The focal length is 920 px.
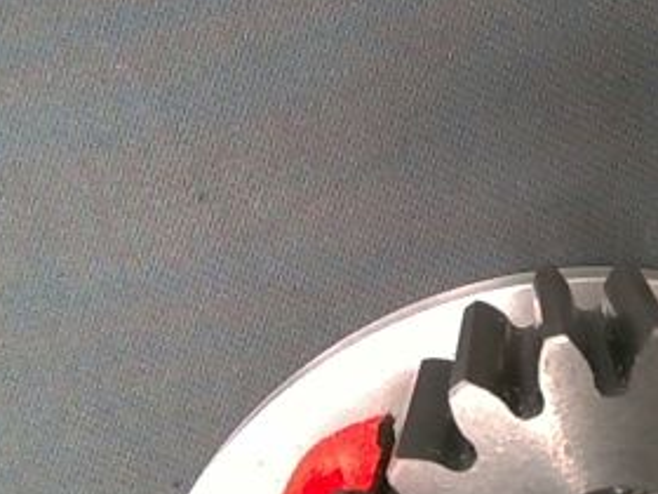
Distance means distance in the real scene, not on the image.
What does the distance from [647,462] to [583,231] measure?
64 mm

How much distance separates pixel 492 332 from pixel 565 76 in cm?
5.6

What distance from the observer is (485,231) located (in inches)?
5.23

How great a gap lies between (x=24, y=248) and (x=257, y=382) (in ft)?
0.124

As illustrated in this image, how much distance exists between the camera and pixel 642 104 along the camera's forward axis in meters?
0.127

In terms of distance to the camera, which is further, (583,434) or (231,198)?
(231,198)

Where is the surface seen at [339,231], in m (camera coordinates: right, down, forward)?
(0.002, -0.002, 0.135)

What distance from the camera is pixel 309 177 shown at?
0.440 feet

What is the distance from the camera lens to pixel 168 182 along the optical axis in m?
0.136

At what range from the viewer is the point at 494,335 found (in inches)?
3.37

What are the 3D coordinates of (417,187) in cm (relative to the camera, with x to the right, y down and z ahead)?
(1.3, -0.9, 13.3)

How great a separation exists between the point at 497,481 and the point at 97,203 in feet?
0.270

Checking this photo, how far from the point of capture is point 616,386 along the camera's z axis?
0.072 meters

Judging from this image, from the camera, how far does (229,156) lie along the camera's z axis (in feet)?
0.442

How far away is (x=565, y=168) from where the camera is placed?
0.130 meters

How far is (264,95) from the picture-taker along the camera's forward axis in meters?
0.133

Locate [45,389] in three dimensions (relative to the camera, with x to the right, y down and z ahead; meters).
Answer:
(-0.040, 0.021, 0.144)

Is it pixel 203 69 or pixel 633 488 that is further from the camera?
pixel 203 69

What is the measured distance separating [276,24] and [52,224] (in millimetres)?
42

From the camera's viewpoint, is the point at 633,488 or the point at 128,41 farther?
the point at 128,41
